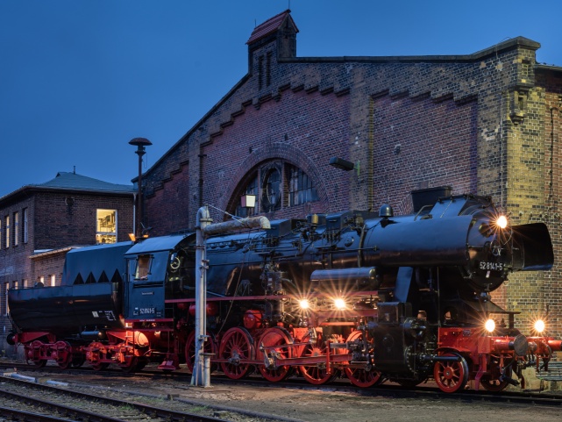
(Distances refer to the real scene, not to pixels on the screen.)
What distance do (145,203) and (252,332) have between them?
15.6m

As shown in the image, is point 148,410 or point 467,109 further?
point 467,109

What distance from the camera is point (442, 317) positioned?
47.2ft

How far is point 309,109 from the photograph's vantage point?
934 inches

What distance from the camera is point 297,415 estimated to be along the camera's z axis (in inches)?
479

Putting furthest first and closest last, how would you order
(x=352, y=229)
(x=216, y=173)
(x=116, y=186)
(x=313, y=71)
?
(x=116, y=186)
(x=216, y=173)
(x=313, y=71)
(x=352, y=229)

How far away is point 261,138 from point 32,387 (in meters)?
10.9

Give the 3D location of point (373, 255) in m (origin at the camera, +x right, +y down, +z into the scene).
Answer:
(1.56, 0.75, 14.82)

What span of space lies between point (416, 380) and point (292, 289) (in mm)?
3426

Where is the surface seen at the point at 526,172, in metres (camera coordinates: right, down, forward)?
(4.82, -0.76, 17.31)

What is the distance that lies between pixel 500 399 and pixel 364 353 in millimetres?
2323

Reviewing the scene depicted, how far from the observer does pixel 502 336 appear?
13891 millimetres

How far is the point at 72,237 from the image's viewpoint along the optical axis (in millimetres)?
36625

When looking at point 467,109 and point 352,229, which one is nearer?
point 352,229

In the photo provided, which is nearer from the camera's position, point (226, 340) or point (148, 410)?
point (148, 410)

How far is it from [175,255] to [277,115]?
6606mm

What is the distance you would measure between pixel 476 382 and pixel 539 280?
458cm

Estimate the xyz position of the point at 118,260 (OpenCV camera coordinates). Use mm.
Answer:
(-4093, 1239, 22234)

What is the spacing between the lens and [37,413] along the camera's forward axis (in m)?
12.7

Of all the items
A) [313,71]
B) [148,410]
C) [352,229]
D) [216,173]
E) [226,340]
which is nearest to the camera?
[148,410]

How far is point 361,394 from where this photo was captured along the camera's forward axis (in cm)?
1494

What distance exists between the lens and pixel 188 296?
66.1ft

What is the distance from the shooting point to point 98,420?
1201 centimetres
